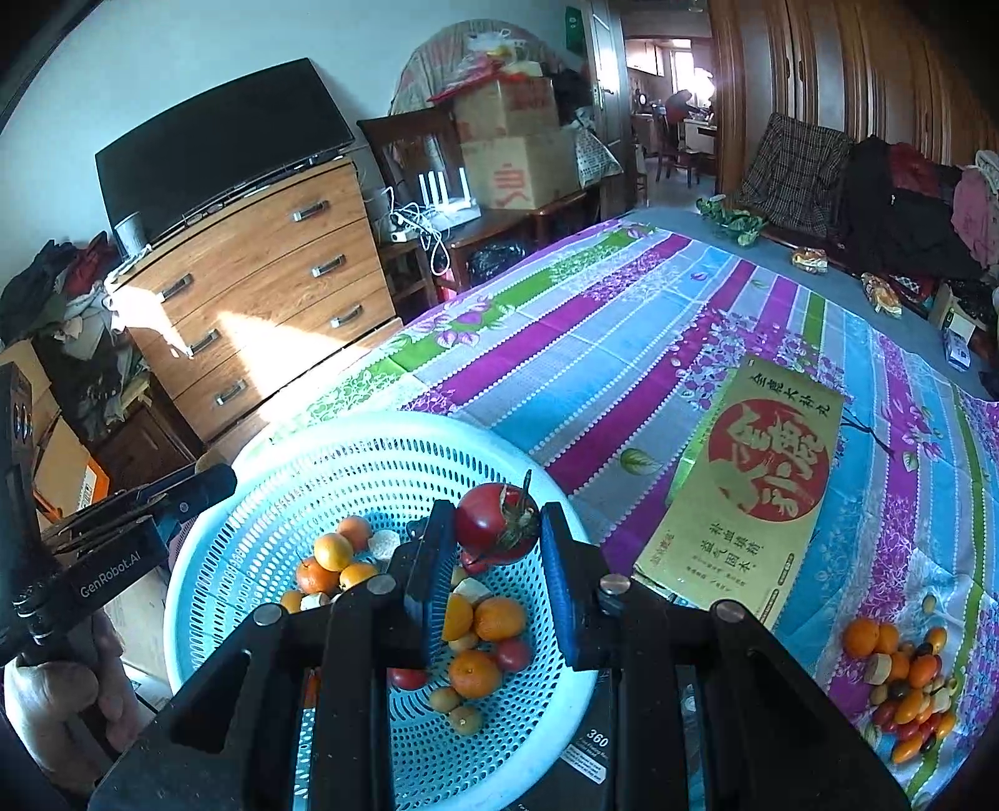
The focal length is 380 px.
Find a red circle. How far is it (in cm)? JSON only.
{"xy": [768, 460], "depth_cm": 25.4}
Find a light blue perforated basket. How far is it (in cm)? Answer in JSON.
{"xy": [383, 468], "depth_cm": 35.8}
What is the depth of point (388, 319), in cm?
122.1
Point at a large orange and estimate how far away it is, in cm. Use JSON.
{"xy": [473, 674], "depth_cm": 24.0}
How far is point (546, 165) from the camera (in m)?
1.333
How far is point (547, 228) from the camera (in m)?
1.446
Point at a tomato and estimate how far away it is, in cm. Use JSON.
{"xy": [497, 522], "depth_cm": 11.2}
